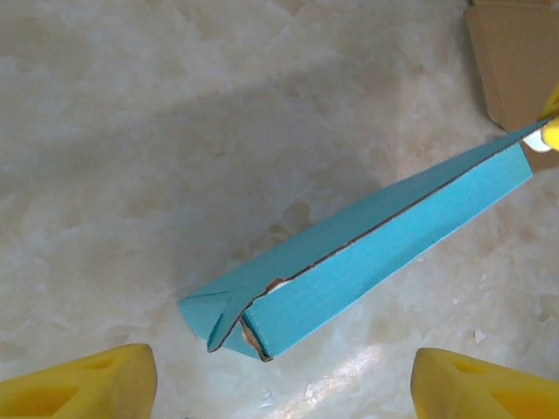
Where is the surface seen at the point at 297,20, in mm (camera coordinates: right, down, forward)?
(16, -165, 348)

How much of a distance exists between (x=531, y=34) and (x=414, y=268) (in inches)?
13.58

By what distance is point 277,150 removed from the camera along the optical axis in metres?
0.32

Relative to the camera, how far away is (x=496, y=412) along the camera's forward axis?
6.2 centimetres

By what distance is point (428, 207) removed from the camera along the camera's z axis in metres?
0.19

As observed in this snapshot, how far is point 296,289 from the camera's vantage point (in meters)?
0.15

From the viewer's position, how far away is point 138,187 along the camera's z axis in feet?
0.88

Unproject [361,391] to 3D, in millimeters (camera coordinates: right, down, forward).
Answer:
(65, 144, 304)

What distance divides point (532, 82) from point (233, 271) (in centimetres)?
42.5

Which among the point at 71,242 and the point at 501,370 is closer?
the point at 501,370

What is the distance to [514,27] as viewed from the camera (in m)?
0.46

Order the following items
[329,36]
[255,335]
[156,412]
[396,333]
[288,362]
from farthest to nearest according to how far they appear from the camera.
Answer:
[329,36]
[396,333]
[288,362]
[156,412]
[255,335]

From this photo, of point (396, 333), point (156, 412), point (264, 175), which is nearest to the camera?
point (156, 412)

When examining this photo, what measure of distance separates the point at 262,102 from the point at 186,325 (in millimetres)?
180

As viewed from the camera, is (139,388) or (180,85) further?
(180,85)

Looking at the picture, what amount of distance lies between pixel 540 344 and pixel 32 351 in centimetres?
45.0

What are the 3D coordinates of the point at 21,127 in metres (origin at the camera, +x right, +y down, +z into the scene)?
(-0.161, -0.051, 0.246)

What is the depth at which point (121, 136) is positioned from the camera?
0.27m

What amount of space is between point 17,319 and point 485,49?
1.616ft

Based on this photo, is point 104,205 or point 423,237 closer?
point 423,237

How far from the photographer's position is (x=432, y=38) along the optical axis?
1.363 ft

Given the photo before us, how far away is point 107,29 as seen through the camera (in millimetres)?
279

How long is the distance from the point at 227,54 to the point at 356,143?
0.13m
